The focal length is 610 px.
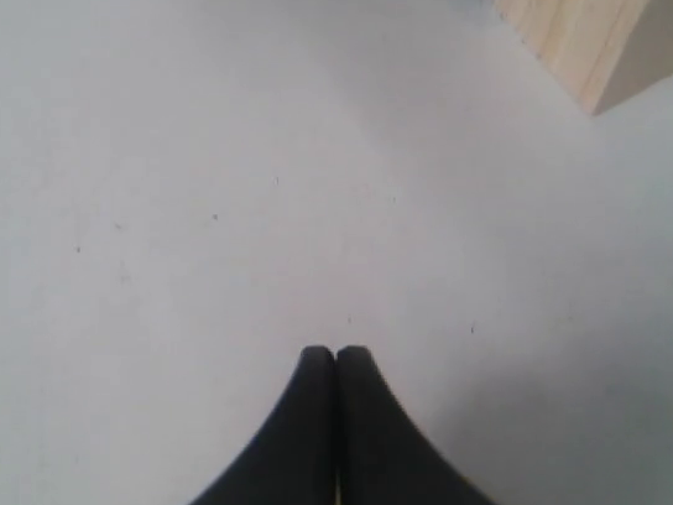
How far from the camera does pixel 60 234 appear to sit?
22.1 cm

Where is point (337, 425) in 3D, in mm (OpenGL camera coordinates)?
(0, -25, -91)

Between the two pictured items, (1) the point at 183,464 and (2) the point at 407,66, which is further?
(2) the point at 407,66

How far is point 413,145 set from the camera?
221mm

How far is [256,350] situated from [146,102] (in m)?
0.112

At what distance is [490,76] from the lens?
0.749 feet

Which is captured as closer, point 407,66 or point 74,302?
point 74,302

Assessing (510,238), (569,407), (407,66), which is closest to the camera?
(569,407)

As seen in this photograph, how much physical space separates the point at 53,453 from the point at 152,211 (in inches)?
3.36

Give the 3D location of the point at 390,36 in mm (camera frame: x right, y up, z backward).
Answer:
(21, 86, -240)

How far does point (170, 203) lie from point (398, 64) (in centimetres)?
10.2

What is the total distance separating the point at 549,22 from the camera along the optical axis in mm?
212

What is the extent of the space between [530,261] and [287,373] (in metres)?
0.086

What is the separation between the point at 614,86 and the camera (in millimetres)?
204

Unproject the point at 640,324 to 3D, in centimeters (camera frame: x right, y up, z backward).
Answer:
(9.2, -2.2, -19.0)

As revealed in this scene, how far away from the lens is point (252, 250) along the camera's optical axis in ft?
0.694

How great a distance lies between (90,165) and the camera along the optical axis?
0.757 ft

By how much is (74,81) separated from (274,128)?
88mm

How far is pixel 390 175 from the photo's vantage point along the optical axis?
21.7 centimetres

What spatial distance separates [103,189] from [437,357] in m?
0.135

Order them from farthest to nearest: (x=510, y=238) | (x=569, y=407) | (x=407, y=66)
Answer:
(x=407, y=66)
(x=510, y=238)
(x=569, y=407)

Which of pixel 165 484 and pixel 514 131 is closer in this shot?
pixel 165 484

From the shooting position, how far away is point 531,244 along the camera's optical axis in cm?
20.3
